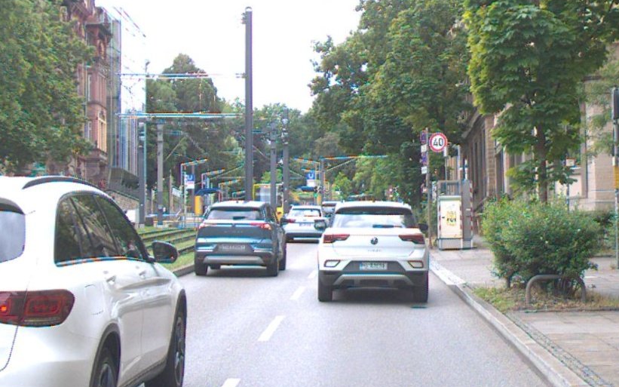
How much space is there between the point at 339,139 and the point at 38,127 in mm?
14846

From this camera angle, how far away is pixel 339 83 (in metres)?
62.4

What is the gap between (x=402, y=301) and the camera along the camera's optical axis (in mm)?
19340

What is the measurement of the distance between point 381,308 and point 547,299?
3069 mm

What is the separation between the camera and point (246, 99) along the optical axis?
168 feet

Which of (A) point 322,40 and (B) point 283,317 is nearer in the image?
(B) point 283,317

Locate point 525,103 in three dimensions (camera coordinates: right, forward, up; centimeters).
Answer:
(305, 1709, 122)

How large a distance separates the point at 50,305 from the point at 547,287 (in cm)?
1131

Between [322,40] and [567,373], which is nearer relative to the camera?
[567,373]

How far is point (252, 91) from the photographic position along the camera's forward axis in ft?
168

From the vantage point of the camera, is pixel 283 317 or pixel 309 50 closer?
pixel 283 317

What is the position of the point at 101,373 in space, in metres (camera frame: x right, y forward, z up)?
(-1.11, 6.63, -0.92)

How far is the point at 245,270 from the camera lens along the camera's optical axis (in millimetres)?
28594

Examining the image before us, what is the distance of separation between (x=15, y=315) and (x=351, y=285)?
516 inches

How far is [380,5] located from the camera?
45122 mm

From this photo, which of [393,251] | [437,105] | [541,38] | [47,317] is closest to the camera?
[47,317]

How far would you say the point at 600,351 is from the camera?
36.8ft

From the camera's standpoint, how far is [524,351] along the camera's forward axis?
1254 cm

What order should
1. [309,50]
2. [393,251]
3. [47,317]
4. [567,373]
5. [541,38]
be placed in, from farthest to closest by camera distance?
1. [309,50]
2. [393,251]
3. [541,38]
4. [567,373]
5. [47,317]

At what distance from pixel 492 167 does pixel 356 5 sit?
1076 centimetres

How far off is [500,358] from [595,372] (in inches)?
91.7

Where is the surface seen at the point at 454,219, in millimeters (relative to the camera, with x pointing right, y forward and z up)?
(4496, 37547, -756)

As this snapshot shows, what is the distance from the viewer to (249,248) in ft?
82.7
